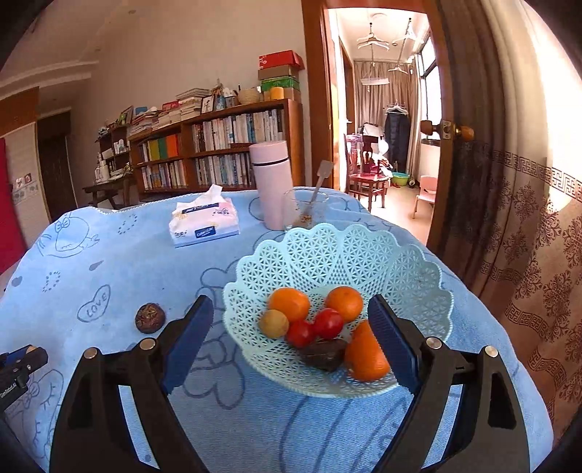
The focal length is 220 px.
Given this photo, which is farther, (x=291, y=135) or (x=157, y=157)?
(x=157, y=157)

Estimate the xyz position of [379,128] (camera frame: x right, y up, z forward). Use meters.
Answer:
(1.982, 2.373, 4.129)

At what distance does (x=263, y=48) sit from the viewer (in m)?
1.065

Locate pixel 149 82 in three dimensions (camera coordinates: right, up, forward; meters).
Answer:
(-1.355, 1.533, 1.471)

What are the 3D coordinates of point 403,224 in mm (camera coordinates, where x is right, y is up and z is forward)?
(1300, 158, 2293)

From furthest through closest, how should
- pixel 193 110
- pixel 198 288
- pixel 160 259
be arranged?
pixel 193 110 > pixel 160 259 > pixel 198 288

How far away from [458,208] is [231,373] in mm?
1038

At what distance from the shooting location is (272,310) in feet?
0.640

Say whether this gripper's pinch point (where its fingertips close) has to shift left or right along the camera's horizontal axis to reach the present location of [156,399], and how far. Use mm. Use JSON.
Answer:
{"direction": "left", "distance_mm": 39}

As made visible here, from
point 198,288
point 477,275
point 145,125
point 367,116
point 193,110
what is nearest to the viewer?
point 198,288

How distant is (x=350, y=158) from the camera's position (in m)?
2.665

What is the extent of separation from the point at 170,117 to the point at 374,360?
1816 millimetres

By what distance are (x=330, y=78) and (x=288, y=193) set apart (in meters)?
1.206

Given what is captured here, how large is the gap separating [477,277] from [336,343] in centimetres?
85.0

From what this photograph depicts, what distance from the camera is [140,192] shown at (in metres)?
1.817

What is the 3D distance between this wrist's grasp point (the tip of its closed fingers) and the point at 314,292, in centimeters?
13.7

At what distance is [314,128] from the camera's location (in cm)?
127.4

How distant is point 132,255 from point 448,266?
3.887 feet

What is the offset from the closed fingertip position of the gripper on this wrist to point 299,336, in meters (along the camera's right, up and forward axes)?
(0.009, -0.051, 0.057)

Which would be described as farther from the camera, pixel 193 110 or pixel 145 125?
pixel 145 125

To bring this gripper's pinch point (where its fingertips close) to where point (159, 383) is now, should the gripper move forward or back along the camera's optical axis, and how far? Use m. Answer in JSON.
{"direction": "back", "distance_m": 0.077}

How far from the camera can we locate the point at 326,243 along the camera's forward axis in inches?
11.21

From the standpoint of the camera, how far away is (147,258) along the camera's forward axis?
33.3 centimetres

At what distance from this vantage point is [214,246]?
1.197ft

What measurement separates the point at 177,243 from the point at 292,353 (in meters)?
0.284

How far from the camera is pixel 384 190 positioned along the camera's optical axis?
287.4 cm

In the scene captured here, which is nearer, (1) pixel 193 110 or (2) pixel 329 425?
(2) pixel 329 425
